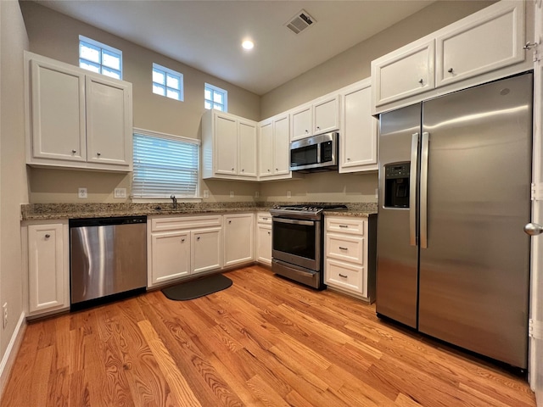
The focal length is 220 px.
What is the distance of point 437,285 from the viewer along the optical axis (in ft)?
5.55

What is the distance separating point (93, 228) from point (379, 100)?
3.06 metres

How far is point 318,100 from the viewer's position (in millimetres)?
3047

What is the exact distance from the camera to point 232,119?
12.0 ft

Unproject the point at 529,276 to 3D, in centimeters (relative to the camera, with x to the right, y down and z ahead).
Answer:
(156, 45, 136)

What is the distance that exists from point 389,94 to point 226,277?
288cm

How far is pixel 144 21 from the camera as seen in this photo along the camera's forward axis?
2.62 meters

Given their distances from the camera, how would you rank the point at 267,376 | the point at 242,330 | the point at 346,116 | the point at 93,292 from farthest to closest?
the point at 346,116 → the point at 93,292 → the point at 242,330 → the point at 267,376

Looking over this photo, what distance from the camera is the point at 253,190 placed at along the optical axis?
4.41 metres

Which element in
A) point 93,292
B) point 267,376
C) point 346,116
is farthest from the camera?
point 346,116

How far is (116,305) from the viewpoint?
7.69 feet

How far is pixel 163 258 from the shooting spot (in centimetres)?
275

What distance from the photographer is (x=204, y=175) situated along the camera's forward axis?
12.1 ft

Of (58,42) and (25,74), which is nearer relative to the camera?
(25,74)

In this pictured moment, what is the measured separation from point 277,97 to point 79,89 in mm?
2938

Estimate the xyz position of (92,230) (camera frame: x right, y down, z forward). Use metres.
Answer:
(-1.81, 0.27, 2.26)

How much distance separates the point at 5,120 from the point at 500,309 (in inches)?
139

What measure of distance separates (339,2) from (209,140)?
2318 mm

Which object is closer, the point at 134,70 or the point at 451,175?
the point at 451,175

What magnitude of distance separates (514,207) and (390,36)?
244 cm

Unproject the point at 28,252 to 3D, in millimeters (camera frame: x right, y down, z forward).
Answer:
(-2100, 421, 1933)

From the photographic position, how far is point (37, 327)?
6.30ft

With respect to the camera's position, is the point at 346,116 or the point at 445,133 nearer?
the point at 445,133
